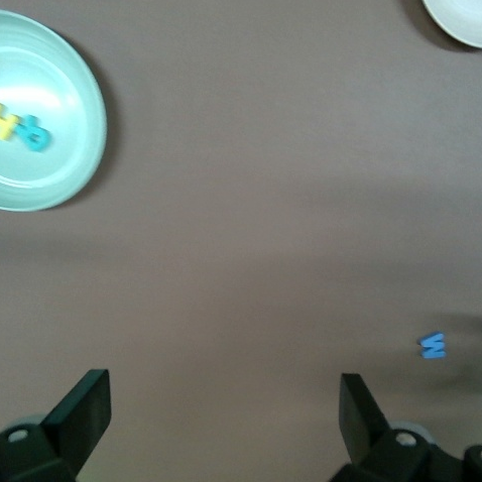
Is the green plate seen at x=21, y=153 at a distance of less than 21 centimetres from the tips of the gripper fingers? no
